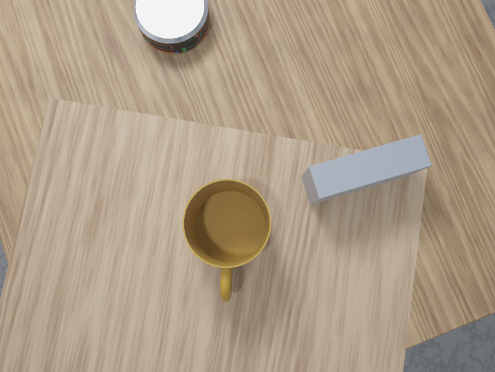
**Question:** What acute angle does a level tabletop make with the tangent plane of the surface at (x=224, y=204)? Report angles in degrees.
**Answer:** 0 degrees

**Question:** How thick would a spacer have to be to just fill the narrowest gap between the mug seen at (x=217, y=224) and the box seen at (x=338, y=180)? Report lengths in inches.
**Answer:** 2.1 inches

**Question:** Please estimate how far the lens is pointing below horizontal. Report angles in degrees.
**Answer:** 82 degrees

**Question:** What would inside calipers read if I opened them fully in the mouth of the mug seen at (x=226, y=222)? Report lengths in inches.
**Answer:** 3.2 inches

